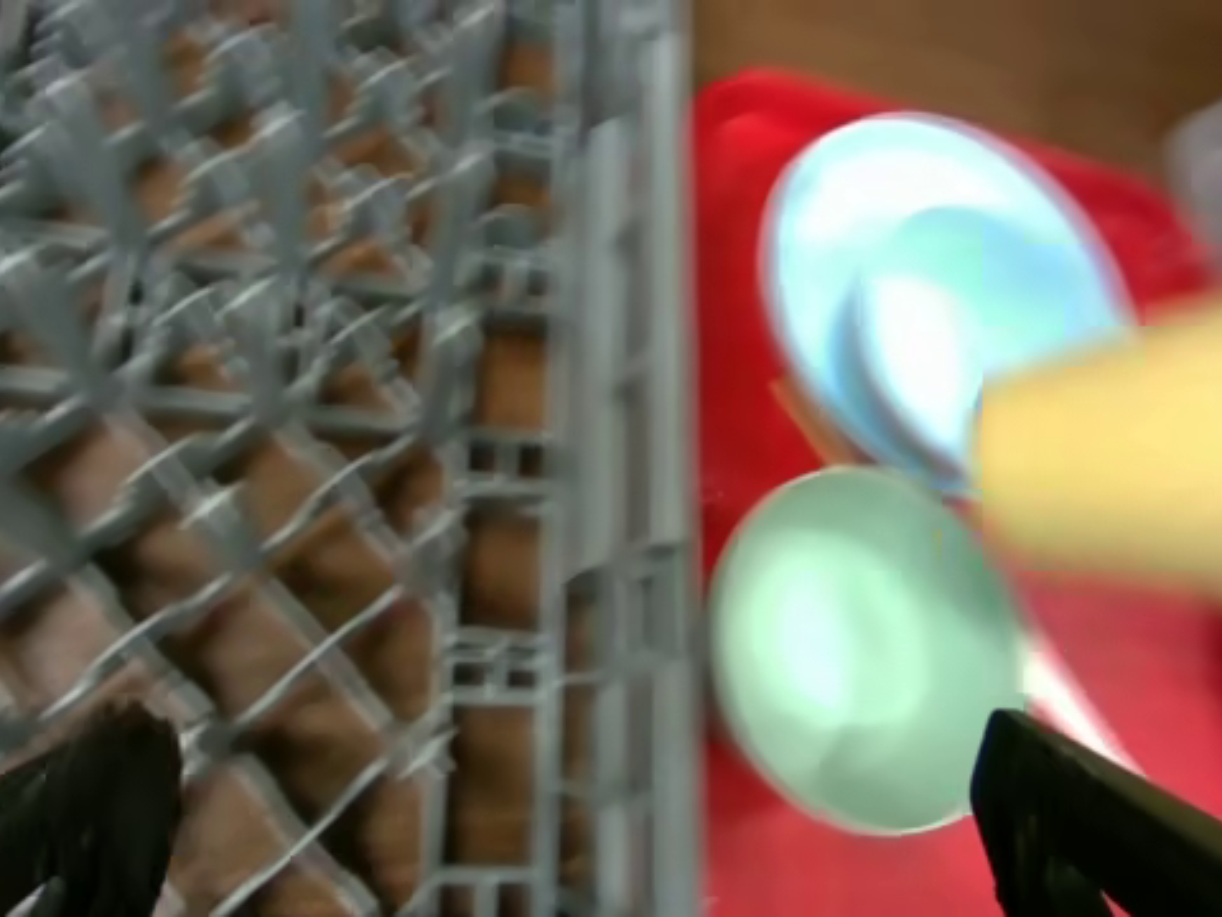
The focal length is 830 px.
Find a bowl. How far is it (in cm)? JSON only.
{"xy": [866, 622], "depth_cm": 32.1}
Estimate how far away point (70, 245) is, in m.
0.271
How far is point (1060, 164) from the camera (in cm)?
41.9
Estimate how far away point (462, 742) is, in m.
0.270
